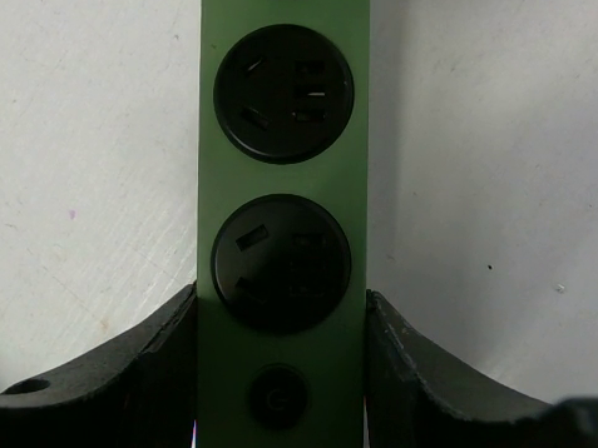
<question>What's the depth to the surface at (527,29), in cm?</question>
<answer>14.7 cm.</answer>
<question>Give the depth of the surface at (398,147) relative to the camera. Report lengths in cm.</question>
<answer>15.4 cm.</answer>
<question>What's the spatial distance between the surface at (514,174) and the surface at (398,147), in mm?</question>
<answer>36 mm.</answer>
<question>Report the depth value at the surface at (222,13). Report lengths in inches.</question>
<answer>5.2 in.</answer>
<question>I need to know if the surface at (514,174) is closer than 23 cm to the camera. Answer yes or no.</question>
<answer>Yes.</answer>
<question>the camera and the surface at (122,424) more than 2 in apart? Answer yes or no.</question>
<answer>Yes.</answer>
